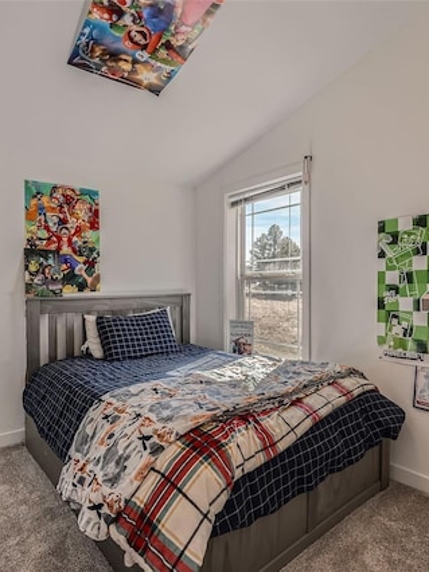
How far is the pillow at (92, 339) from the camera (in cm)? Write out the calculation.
Endpoints: (92, 315), (92, 357)
Real size ~ 31.9 cm
Apparent size = 357 - 315 = 42 px
Focal length ~ 390 px
Depth = focal length * real size / apparent size = 390 * 31.9 / 42 = 296.2 cm
